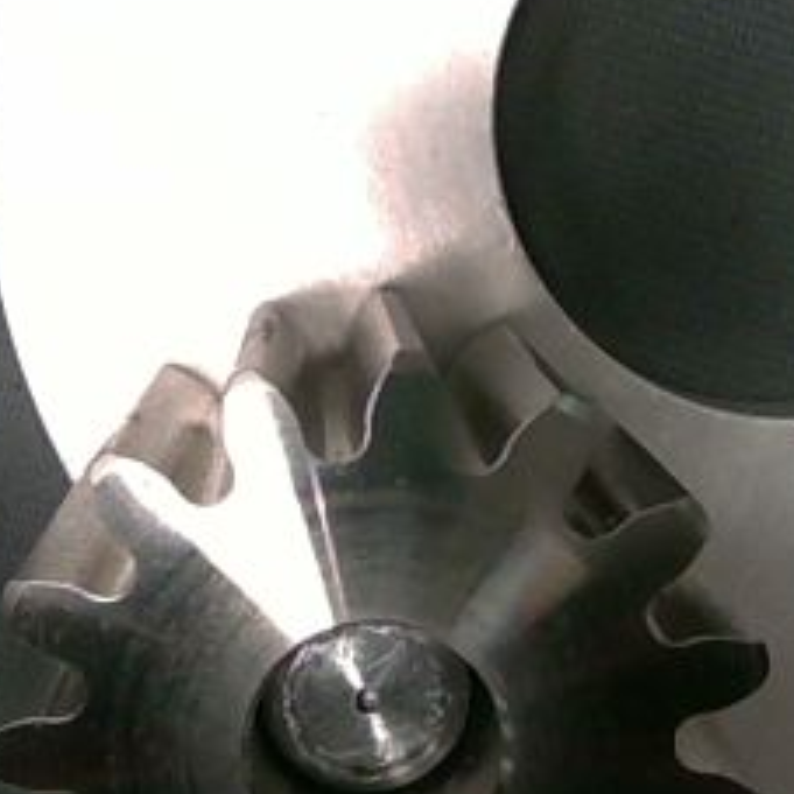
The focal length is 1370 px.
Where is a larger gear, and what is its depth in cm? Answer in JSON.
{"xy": [372, 729], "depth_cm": 8.9}
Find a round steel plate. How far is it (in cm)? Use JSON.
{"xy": [215, 82], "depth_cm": 11.7}
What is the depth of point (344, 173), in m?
0.117
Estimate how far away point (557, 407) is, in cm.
8.4
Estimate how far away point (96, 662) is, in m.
0.085
